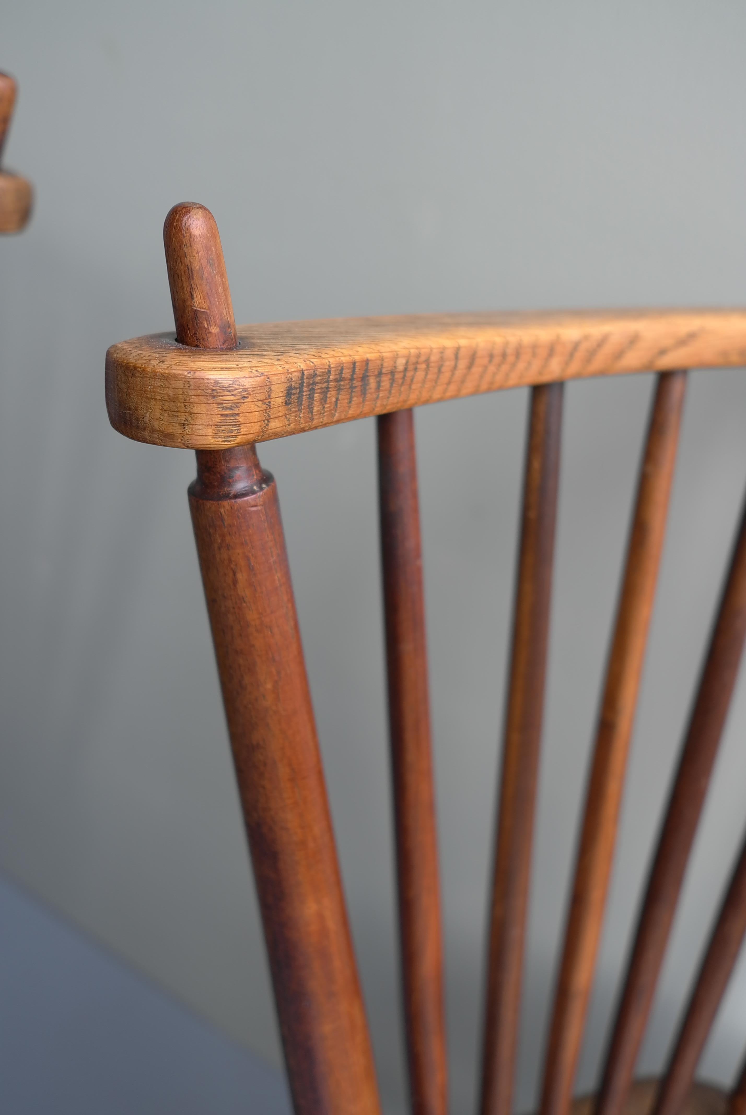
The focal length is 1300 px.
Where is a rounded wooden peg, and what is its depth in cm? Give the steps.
Pixel: (197, 279)
Edges: (184, 202), (211, 348)
Apparent size = √((211 − 184)² + (348 − 202)²) = 148 px
Real size ≈ 4.3 cm
Depth = focal length × real size ÷ apparent size = 1300 × 4.3 ÷ 148 = 37.8 cm
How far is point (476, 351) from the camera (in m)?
0.462
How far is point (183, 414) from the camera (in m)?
0.377
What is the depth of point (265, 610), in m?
0.417
